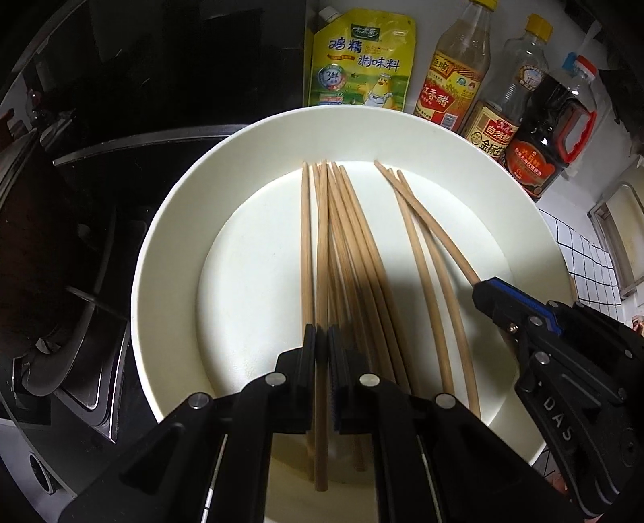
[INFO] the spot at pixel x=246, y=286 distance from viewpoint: 0.16m
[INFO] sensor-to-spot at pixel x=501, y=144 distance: 0.22m
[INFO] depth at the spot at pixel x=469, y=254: 0.19m
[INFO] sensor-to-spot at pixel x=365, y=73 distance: 0.23m
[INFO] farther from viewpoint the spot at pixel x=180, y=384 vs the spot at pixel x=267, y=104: The spot at pixel x=267, y=104
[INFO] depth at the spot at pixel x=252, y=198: 0.19m
